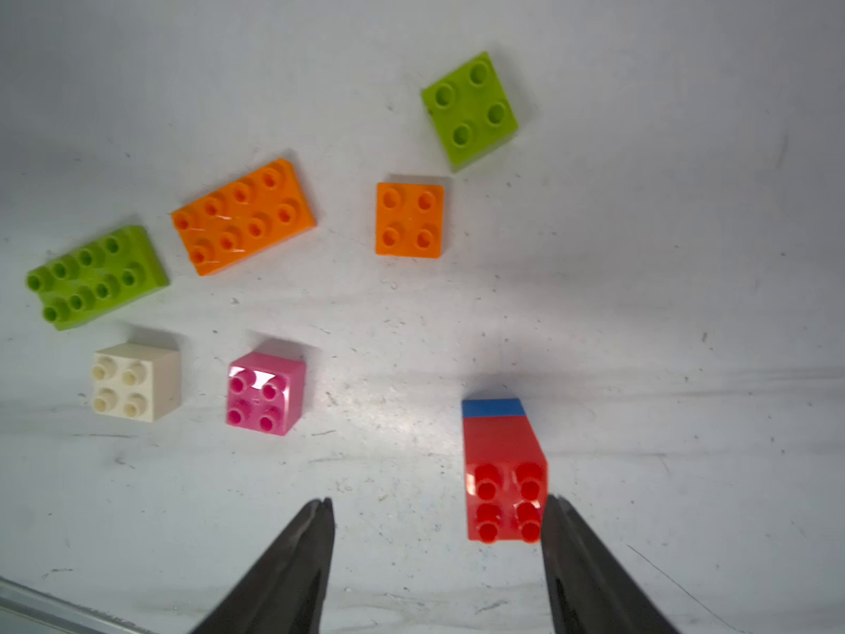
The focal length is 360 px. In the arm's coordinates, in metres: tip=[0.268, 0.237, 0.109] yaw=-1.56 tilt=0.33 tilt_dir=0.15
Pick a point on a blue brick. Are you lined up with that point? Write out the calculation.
Blue brick: pixel (505, 406)
Where the gripper would land: (450, 392)
Offset right in the picture ≈ 0.028 m
Offset up in the picture ≈ -0.004 m
Picture right, in the arm's axes = (cos(yaw), sin(yaw)) = (cos(-1.56), sin(-1.56)) = (0.011, -1.000)
Picture up, in the arm's axes = (-sin(yaw), cos(yaw)) = (1.000, 0.011)
Move = offset right × picture right + offset up × picture up = 0.028 × (0.011, -1.000) + (-0.004) × (1.000, 0.011) = (-0.004, -0.028) m
New position = tip + move = (0.268, 0.237) + (-0.004, -0.028) = (0.264, 0.209) m
Distance to move = √((-0.004)² + (-0.028)²) = 0.028 m
Lined up (within 0.02 m)? 0.028 ≥ 0.02, so no
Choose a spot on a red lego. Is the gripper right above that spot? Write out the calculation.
Red lego: pixel (505, 460)
Where the gripper would land: (450, 392)
Offset right in the picture ≈ 0.022 m
Offset up in the picture ≈ -0.006 m
Picture right, in the arm's axes = (cos(yaw), sin(yaw)) = (cos(-1.56), sin(-1.56)) = (0.011, -1.000)
Picture up, in the arm's axes = (-sin(yaw), cos(yaw)) = (1.000, 0.011)
Move = offset right × picture right + offset up × picture up = 0.022 × (0.011, -1.000) + (-0.006) × (1.000, 0.011) = (-0.006, -0.022) m
New position = tip + move = (0.268, 0.237) + (-0.006, -0.022) = (0.262, 0.215) m
Distance to move = √((-0.006)² + (-0.022)²) = 0.023 m
Lined up (within 0.02 m)? 0.023 ≥ 0.02, so no
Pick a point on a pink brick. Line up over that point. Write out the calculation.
Pink brick: pixel (266, 379)
Where the gripper would land: (450, 392)
Offset right in the picture ≈ -0.090 m
Offset up in the picture ≈ 0.010 m
Picture right, in the arm's axes = (cos(yaw), sin(yaw)) = (cos(-1.56), sin(-1.56)) = (0.011, -1.000)
Picture up, in the arm's axes = (-sin(yaw), cos(yaw)) = (1.000, 0.011)
Move = offset right × picture right + offset up × picture up = -0.090 × (0.011, -1.000) + 0.010 × (1.000, 0.011) = (0.009, 0.090) m
New position = tip + move = (0.268, 0.237) + (0.009, 0.090) = (0.277, 0.327) m
Distance to move = √(0.009² + 0.090²) = 0.090 m
Lined up before the move (within 0.02 m)? 0.090 ≥ 0.02, so no
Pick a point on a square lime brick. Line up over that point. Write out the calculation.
Square lime brick: pixel (467, 100)
Where the gripper would land: (450, 392)
Offset right in the picture ≈ 0.006 m
Offset up in the picture ≈ 0.127 m
Picture right, in the arm's axes = (cos(yaw), sin(yaw)) = (cos(-1.56), sin(-1.56)) = (0.011, -1.000)
Picture up, in the arm's axes = (-sin(yaw), cos(yaw)) = (1.000, 0.011)
Move = offset right × picture right + offset up × picture up = 0.006 × (0.011, -1.000) + 0.127 × (1.000, 0.011) = (0.127, -0.005) m
New position = tip + move = (0.268, 0.237) + (0.127, -0.005) = (0.395, 0.232) m
Distance to move = √(0.127² + (-0.005)²) = 0.127 m
Lined up before the move (within 0.02 m)? 0.127 ≥ 0.02, so no
